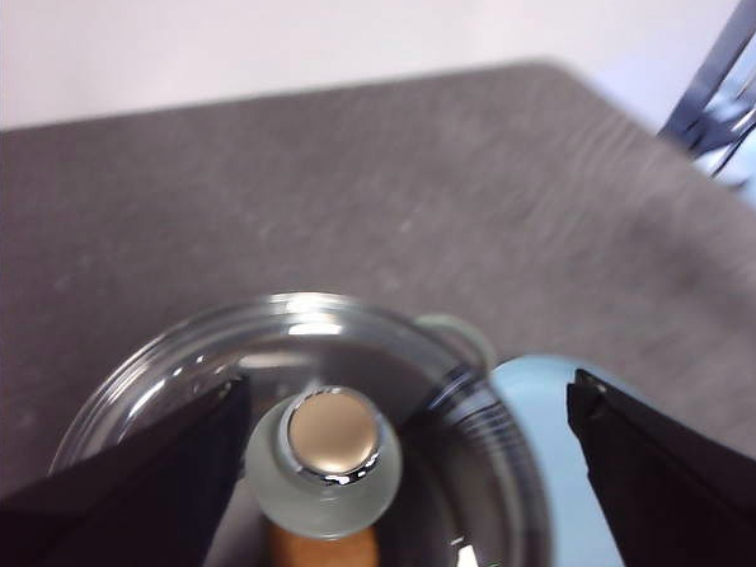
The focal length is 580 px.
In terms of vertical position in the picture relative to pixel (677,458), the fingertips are further up.
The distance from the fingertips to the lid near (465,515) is 24cm.
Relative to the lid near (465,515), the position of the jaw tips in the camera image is higher.
